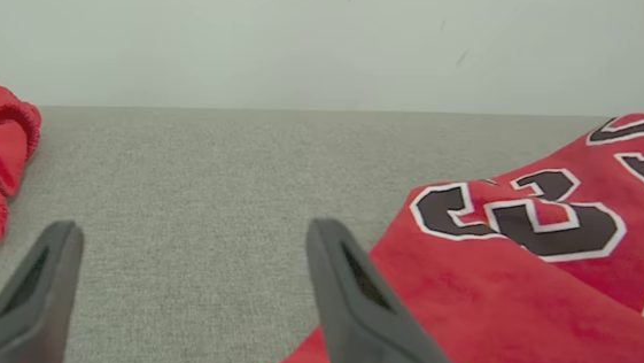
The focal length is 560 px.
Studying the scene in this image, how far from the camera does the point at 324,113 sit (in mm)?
472

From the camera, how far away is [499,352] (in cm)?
21.3

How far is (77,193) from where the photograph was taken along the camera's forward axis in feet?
1.027

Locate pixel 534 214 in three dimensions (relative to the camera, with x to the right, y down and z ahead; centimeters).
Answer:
(8.7, 1.4, 26.3)

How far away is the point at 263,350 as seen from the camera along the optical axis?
238 millimetres

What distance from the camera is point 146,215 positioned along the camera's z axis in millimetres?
303

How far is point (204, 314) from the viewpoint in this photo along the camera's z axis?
249mm

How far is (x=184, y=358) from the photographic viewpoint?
0.227 metres

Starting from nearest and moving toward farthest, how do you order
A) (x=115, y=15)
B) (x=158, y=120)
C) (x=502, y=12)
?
(x=158, y=120) → (x=115, y=15) → (x=502, y=12)

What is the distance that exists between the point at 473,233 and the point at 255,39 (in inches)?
17.55

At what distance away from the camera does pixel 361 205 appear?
34.3 centimetres

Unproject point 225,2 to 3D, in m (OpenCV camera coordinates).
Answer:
(-0.104, -0.196, 0.613)

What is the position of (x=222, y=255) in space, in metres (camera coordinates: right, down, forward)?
(-0.050, 0.038, 0.284)

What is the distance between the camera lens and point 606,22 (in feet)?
2.389

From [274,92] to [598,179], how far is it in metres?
0.446

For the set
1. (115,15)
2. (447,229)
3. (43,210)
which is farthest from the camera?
(115,15)

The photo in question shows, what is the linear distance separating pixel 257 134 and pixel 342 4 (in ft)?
0.935

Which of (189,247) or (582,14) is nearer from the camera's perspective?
(189,247)

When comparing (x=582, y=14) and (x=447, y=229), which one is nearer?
(x=447, y=229)

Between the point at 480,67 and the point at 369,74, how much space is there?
0.425 feet

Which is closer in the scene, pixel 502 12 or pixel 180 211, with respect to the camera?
pixel 180 211

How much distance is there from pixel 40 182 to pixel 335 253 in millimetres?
281
